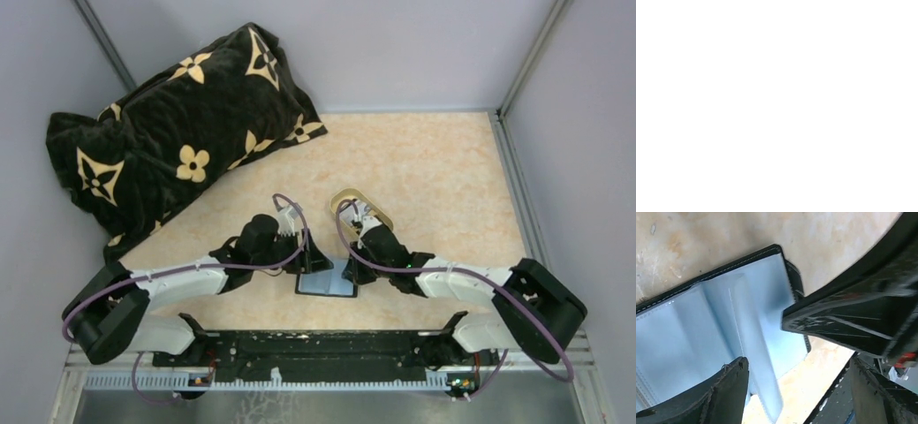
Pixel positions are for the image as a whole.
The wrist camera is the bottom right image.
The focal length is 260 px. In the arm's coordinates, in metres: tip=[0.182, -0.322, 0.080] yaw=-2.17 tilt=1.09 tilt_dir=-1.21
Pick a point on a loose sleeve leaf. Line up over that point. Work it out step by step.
Loose sleeve leaf: pixel (764, 378)
Spot straight below the gripper: (758, 357)
Offset right in the picture ≈ 0.005 m
Offset up in the picture ≈ -0.015 m
Picture right, in the arm's axes = (cos(yaw), sin(yaw)) = (cos(-2.17), sin(-2.17)) = (-0.564, -0.826)
Picture up, in the arm's axes = (-sin(yaw), cos(yaw)) = (0.826, -0.564)
Move = offset right · picture right + offset up · picture up = 0.005 · (-0.564, -0.826) + (-0.015) · (0.826, -0.564) = (-0.015, 0.004) m
Goal = tip + move = (0.182, -0.322) + (-0.015, 0.004) = (0.167, -0.318) m
Distance to move = √((-0.015)² + 0.004²) = 0.016 m
Already lined up (within 0.02 m)? 0.016 < 0.02, so yes
